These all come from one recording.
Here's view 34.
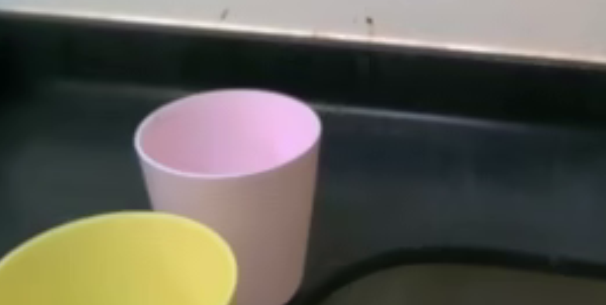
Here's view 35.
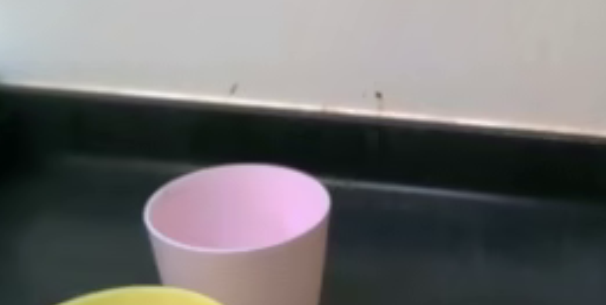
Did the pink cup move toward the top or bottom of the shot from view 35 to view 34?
top
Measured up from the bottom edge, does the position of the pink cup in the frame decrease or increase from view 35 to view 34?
increase
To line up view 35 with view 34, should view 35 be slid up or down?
up
